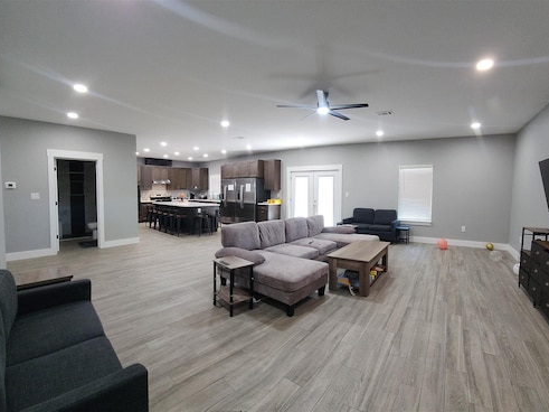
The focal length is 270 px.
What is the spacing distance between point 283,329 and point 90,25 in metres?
3.25

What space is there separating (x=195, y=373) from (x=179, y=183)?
11725 millimetres

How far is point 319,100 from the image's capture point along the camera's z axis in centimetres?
350

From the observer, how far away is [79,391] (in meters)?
1.23

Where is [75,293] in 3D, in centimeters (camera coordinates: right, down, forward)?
(-167, 75, 246)

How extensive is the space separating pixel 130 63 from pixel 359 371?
3761mm

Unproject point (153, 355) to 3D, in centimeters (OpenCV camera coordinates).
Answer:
(-101, 128, 241)

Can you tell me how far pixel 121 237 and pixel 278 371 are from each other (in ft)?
20.2

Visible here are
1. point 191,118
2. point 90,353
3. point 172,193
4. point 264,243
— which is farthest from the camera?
point 172,193

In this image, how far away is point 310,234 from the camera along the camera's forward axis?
220 inches

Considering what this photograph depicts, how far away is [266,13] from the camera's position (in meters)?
2.14

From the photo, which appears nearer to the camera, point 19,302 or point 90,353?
point 90,353

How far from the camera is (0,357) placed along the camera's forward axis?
1363 mm

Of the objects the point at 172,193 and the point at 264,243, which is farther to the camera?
the point at 172,193

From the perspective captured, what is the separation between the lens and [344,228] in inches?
231

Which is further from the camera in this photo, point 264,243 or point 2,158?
point 2,158

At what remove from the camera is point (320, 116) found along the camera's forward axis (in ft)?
16.4

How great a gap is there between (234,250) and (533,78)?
4.22 metres

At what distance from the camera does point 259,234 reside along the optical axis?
4.46 metres

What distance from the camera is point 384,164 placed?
7.26m

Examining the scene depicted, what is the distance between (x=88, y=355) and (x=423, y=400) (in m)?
2.15

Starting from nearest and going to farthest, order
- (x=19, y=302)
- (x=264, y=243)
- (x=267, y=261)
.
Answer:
(x=19, y=302) → (x=267, y=261) → (x=264, y=243)

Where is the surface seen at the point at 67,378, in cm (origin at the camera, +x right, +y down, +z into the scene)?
(-105, 89, 149)
